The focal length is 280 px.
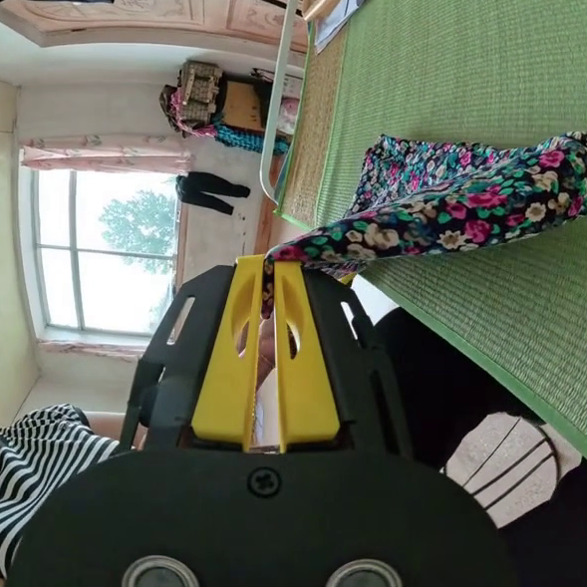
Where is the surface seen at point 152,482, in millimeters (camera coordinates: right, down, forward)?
(-26, 37, 44)

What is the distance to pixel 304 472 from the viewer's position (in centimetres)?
5.0

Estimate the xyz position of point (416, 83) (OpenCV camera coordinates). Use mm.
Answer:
(119, -189, 204)

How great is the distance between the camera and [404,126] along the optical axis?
226mm

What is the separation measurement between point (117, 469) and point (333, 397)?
0.175 feet

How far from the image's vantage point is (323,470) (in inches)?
1.98

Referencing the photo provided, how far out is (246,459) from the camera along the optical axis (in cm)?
5.1

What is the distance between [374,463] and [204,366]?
4.9cm

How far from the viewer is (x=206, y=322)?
84 millimetres

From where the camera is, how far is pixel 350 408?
0.068 meters

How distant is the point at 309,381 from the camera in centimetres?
7.4

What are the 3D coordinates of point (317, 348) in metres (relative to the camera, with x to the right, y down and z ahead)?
(0.007, 0.016, 0.082)

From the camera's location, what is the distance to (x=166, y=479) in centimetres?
4.5

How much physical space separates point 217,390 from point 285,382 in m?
0.018

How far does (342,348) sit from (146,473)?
0.060 metres

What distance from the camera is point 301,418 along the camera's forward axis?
66 millimetres

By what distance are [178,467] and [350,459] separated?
0.034 m
